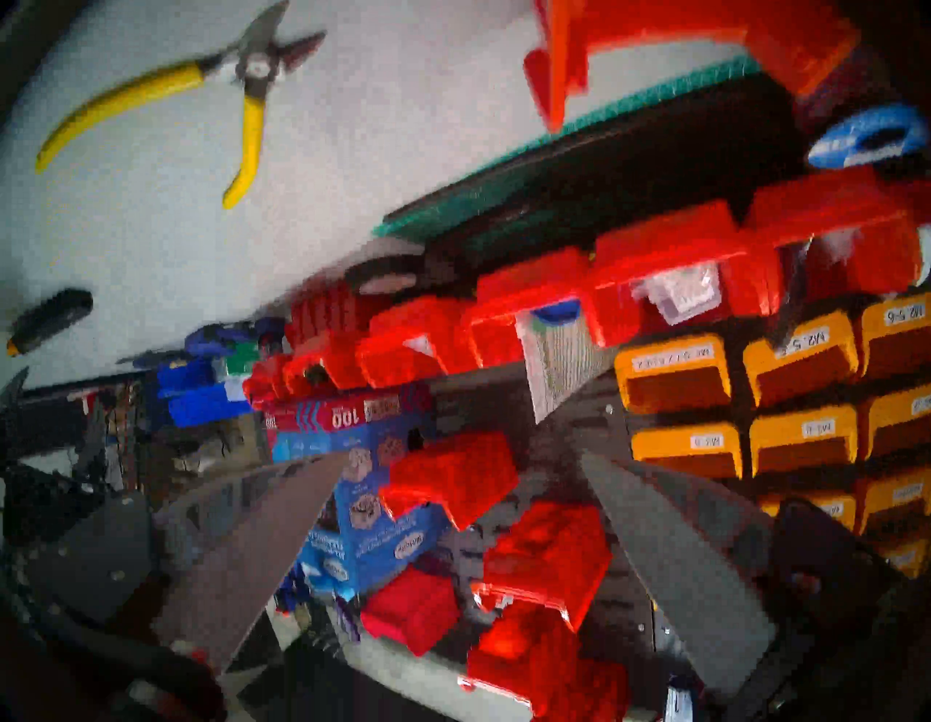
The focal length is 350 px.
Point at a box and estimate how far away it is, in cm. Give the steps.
Location: (354, 547)
Endpoints: (345, 394), (377, 584)
Span in the image = √((377 - 345)² + (584 - 394)²) = 193 px
Real span ≈ 24.4 cm
Distance = focal length · real span / span in the image = 350 · 24.4 / 193 = 44.2 cm
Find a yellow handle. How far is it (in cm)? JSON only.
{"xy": [176, 79], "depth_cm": 10.5}
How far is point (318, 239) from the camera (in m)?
0.333
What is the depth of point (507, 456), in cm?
47.9
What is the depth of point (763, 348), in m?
0.248
